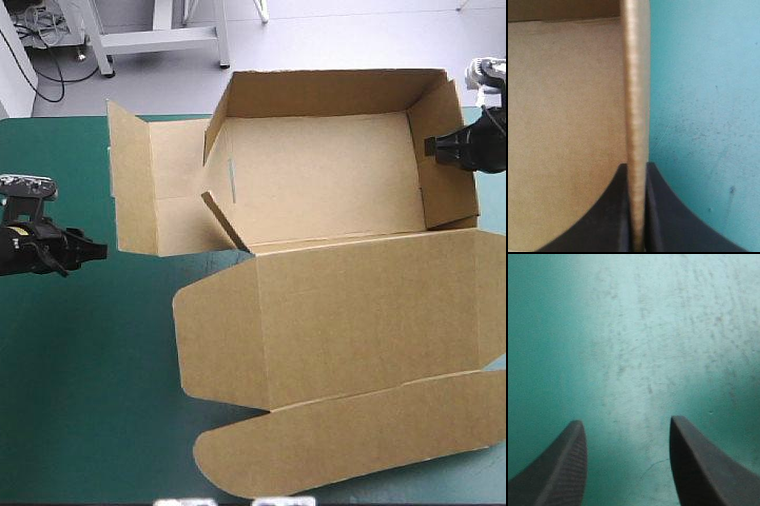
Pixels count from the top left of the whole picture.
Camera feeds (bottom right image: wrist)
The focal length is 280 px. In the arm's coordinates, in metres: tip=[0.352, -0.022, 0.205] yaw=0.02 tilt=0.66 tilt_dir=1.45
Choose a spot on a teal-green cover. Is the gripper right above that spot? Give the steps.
Teal-green cover: pixel (672, 327)
Going straight down, the gripper lands at: (610, 444)
Offset right in the image ≈ 0.064 m
Offset up in the image ≈ 0.113 m
Image right, in the arm's axes = (cos(yaw), sin(yaw)) = (cos(0.02), sin(0.02)) = (1.000, 0.020)
Image up, in the arm's axes = (-sin(yaw), cos(yaw)) = (-0.020, 1.000)
Move = offset right · image right + offset up · image up = 0.064 · (1.000, 0.020) + 0.113 · (-0.020, 1.000) = (0.062, 0.114) m
Target = tip + move = (0.352, -0.022) + (0.062, 0.114) = (0.414, 0.092) m
Distance to move = √(0.062² + 0.114²) = 0.130 m
Lined up (within 0.02 m)? 0.130 ≥ 0.02, so no
